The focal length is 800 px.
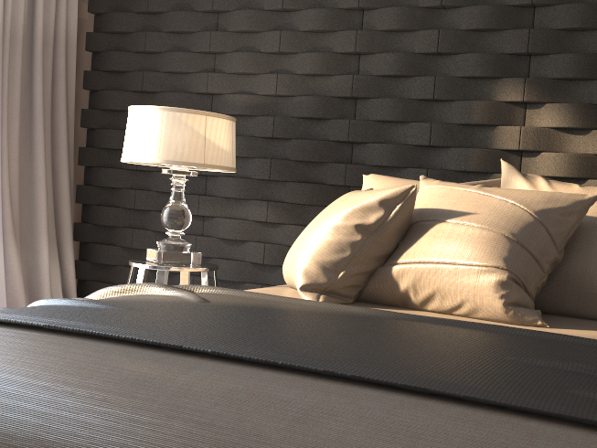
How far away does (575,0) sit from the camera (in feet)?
10.3

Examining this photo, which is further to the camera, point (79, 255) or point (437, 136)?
point (79, 255)

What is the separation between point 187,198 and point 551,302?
7.18 ft

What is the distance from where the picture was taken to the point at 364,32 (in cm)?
361

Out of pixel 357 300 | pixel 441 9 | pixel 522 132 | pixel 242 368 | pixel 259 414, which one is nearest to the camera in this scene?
pixel 259 414

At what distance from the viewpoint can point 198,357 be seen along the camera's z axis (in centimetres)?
163

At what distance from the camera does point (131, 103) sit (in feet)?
14.2

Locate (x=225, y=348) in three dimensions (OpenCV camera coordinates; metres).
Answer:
(-0.14, 0.25, 1.62)

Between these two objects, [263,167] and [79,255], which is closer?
[263,167]

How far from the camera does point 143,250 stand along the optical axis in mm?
4303

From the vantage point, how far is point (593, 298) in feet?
7.69

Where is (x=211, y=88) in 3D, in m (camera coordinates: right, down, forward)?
(-0.41, -0.66, 4.04)

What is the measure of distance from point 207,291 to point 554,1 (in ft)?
6.16

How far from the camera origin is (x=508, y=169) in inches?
109

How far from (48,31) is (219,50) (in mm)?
948

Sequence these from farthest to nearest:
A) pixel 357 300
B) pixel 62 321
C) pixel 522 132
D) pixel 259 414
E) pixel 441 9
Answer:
pixel 441 9, pixel 522 132, pixel 357 300, pixel 62 321, pixel 259 414

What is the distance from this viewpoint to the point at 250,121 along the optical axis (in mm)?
3958

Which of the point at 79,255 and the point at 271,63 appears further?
the point at 79,255

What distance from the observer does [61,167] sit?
4.43m

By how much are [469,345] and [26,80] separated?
325 centimetres

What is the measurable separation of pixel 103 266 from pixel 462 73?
218 centimetres

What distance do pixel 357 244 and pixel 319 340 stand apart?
74 centimetres

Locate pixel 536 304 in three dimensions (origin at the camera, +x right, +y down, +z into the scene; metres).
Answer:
(0.74, 0.25, 2.44)
